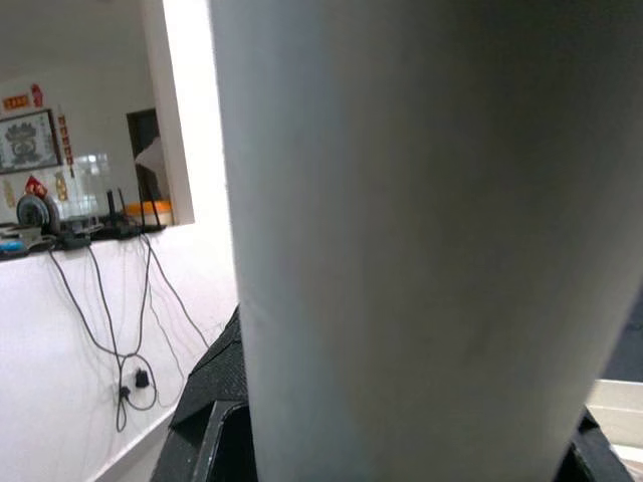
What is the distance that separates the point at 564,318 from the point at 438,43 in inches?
1.49

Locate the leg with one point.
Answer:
[402, 251]

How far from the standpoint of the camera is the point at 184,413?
66 mm

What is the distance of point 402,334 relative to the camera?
53 mm

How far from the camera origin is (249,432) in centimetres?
6.6

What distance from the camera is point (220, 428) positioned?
63 mm

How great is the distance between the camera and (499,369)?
0.054 m

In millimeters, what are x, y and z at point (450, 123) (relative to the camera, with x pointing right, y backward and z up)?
(14, -46, 13)

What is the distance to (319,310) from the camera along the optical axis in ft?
0.178

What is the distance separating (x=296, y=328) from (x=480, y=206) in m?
0.029

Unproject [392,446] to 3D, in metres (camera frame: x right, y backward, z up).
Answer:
(0.010, -0.059, -0.031)

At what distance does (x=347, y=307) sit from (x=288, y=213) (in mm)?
14

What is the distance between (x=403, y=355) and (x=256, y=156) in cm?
3.3

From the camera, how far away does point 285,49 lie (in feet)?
0.157

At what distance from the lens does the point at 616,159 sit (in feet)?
0.159

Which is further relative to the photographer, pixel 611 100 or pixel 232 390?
pixel 232 390
